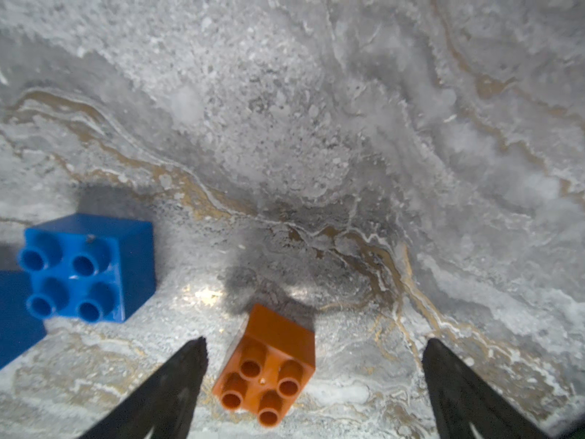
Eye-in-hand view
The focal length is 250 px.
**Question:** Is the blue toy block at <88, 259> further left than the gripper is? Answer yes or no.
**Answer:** yes

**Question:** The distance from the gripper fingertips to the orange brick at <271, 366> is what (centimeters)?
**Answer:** 1.9 cm from the fingertips.

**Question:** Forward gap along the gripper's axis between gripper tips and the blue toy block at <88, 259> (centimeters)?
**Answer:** Close to 0.7 cm.

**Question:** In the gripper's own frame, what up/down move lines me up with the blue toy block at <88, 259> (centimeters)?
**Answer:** Go 3.6 cm up.

